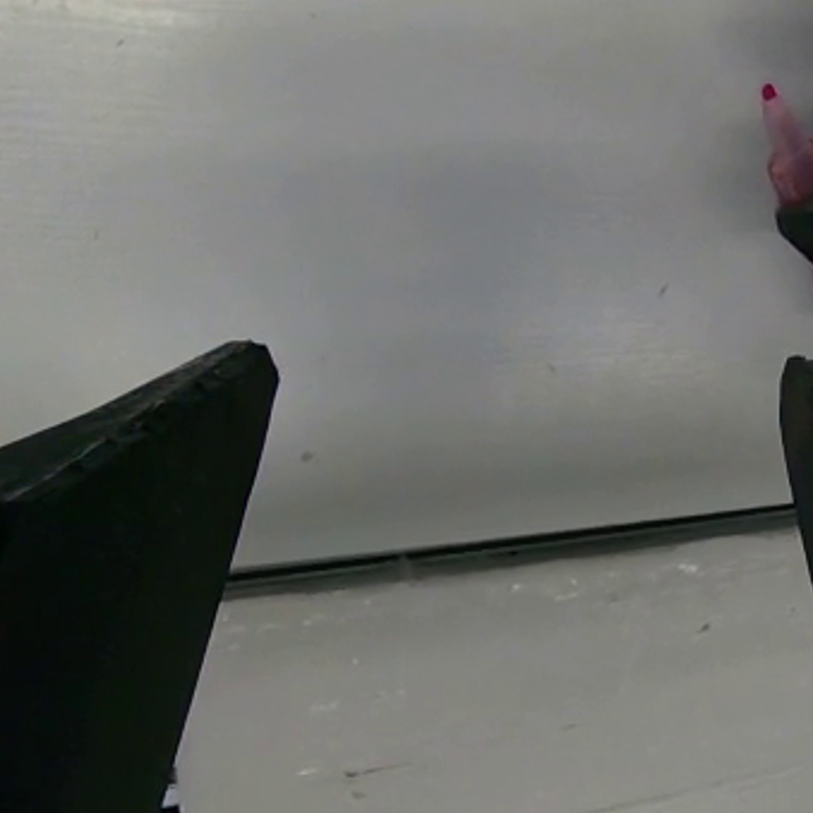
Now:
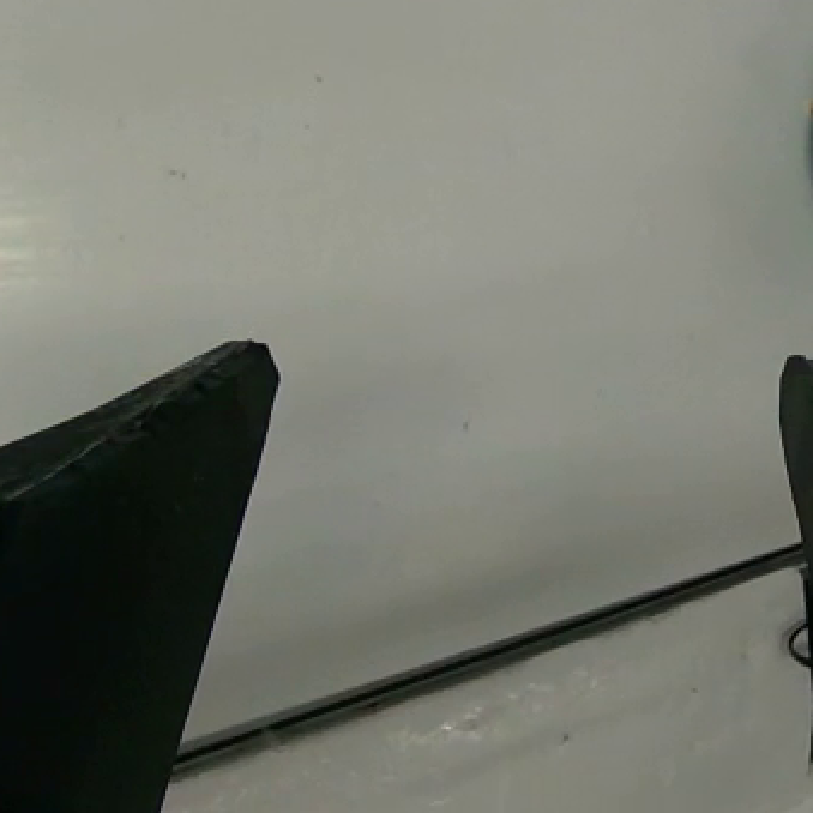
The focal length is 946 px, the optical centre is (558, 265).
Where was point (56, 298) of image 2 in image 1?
[235, 77]
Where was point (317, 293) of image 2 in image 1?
[522, 113]
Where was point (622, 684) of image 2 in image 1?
[773, 583]
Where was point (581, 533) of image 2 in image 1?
[764, 423]
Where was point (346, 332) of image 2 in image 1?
[547, 162]
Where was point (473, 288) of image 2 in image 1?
[700, 133]
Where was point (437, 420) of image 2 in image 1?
[631, 277]
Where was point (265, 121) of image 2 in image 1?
out of view
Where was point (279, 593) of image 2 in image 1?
[433, 430]
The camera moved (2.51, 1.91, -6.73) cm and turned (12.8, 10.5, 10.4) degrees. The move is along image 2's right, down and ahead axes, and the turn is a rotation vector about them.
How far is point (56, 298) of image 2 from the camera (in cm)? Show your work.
Match in image 1: (235, 77)
Lens distortion: small
Without the rotation = (235, 77) rotated by (-12.8, -10.5, -10.4) degrees = (20, 365)
Shift in y = 365 - 298 = 67 px
Pixels from centre = 365 - 265 = 100 px
Depth = (focal length * move down - pixels from centre * move ahead) / shift = (946 * 1.91 - 100 * (-6.73)) / 67 = (1806.86 - (-673)) / 67 = 2479.86 / 67 = 37.0 cm
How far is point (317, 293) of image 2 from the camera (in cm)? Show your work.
Match in image 1: (522, 113)
Lens distortion: small
Without the rotation = (522, 113) rotated by (-12.8, -10.5, -10.4) degrees = (338, 349)
Shift in y = 349 - 293 = 56 px
Pixels from centre = 349 - 265 = 84 px
Depth = (focal length * move down - pixels from centre * move ahead) / shift = (946 * 1.91 - 84 * (-6.73)) / 56 = (1806.86 - (-565.32)) / 56 = 2372.18 / 56 = 42.4 cm
